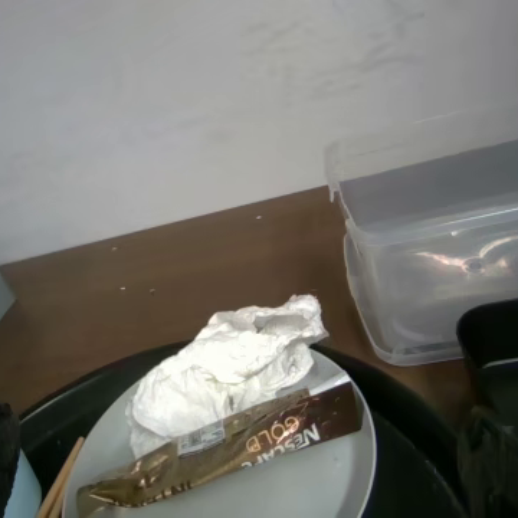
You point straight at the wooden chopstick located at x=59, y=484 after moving 11.8 cm left and 19.3 cm down.
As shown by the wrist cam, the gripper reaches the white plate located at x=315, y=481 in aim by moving down.
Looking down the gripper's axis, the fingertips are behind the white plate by 11.2 cm.
